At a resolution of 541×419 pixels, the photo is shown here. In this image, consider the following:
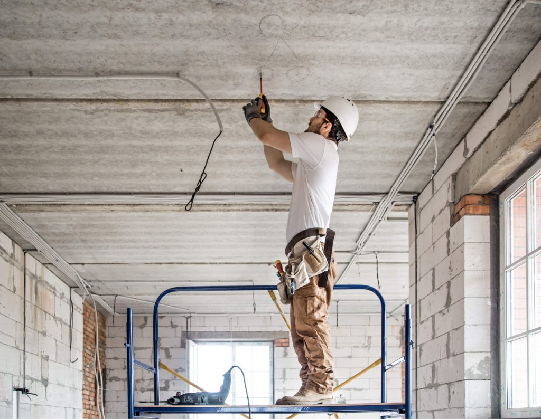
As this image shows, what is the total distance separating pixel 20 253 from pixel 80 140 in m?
3.04

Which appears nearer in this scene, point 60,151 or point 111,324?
point 60,151

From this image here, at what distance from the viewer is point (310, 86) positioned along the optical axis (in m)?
4.07

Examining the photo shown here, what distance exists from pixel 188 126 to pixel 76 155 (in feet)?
3.47

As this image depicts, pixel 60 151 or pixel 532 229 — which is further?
pixel 60 151

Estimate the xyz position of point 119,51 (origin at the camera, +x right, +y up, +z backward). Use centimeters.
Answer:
(-86, 90, -367)

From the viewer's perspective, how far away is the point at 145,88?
4.11m

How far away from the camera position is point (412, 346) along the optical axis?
6.01 meters

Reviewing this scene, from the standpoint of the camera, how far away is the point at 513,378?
4230 millimetres

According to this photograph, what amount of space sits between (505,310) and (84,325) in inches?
303

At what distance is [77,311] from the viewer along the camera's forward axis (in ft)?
32.2

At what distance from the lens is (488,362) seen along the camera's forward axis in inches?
173

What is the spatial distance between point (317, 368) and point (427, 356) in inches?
90.9

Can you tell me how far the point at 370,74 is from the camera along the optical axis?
395 centimetres

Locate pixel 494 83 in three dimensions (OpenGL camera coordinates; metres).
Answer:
(1.40, 0.79, -4.02)

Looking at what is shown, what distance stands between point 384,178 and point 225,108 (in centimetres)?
187

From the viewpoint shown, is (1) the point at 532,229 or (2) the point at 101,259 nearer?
(1) the point at 532,229

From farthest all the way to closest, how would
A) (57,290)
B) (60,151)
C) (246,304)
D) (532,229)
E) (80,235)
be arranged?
(246,304)
(57,290)
(80,235)
(60,151)
(532,229)

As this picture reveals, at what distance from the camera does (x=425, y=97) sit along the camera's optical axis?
4.24 meters

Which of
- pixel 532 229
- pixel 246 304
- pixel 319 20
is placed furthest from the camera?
pixel 246 304

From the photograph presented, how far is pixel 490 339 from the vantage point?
14.5 feet

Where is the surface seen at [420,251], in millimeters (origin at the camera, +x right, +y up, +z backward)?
(1348, -382, -5773)

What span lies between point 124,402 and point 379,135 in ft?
28.3
